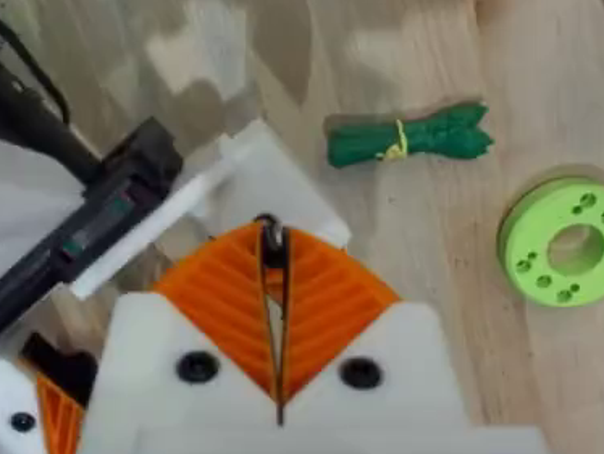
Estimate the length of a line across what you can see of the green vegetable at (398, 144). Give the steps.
True span ≈ 9.2 cm
Edges: (329, 157), (480, 129)
Apparent span = sqrt((480 - 329)^2 + (157 - 129)^2) = 154 px
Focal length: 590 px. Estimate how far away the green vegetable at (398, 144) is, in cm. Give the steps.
Distance from the camera = focal length * true span / apparent span = 590 * 9.2 / 154 = 35.2 cm
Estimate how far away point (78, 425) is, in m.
0.249
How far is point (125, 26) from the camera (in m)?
0.358
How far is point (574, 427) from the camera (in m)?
0.460
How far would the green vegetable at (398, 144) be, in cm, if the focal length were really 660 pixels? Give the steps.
Distance from the camera = focal length * true span / apparent span = 660 * 9.2 / 154 = 39.4 cm
